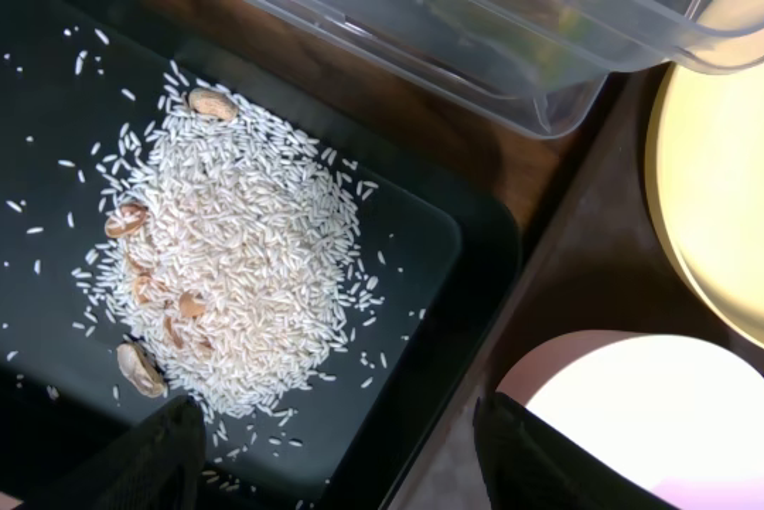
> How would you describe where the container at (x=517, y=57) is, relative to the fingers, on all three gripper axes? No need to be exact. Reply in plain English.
Go 3 inches right, 2 inches up and 5 inches forward.
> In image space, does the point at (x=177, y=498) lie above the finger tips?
No.
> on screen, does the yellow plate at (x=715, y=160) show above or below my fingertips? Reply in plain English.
The yellow plate at (x=715, y=160) appears above the fingertips in the picture.
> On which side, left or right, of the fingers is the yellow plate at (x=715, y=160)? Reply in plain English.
Right!
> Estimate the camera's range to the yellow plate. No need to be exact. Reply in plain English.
Looks like 8 inches.
